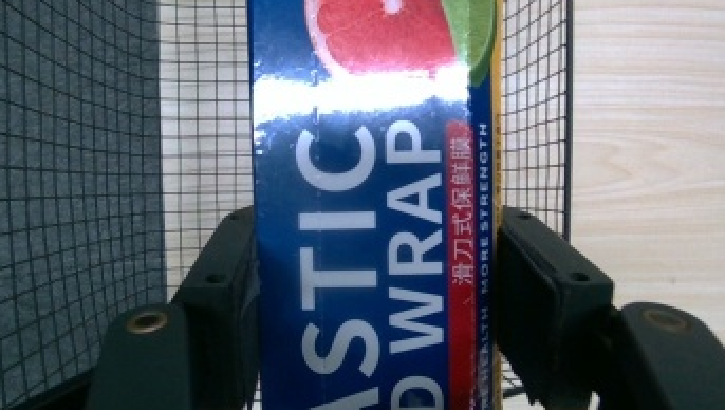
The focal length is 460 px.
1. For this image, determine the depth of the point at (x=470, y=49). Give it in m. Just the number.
0.082
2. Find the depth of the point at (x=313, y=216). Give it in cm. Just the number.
8.1
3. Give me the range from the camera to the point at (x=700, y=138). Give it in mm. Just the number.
391
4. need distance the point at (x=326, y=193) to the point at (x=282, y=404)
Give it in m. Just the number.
0.039
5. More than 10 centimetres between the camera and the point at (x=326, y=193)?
no
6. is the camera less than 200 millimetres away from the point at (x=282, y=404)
yes
